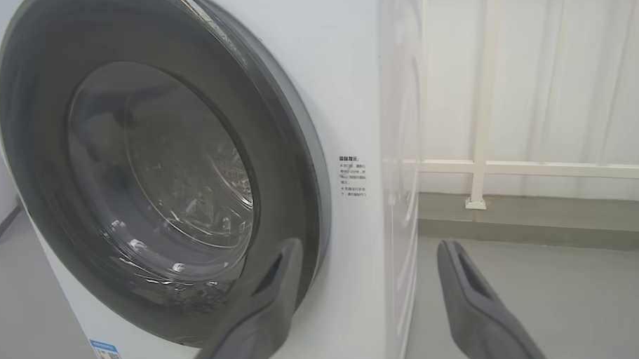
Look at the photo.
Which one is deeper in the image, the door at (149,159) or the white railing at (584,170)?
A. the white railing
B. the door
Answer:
A.
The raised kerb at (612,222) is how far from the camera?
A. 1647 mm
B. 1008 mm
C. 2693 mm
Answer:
B.
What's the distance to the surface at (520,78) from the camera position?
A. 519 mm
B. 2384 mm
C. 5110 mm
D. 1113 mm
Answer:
D.
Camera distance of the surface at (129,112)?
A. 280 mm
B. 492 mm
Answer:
B.
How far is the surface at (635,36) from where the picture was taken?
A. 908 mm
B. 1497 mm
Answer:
A.
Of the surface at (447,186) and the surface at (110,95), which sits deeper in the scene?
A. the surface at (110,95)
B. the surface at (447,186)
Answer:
B.
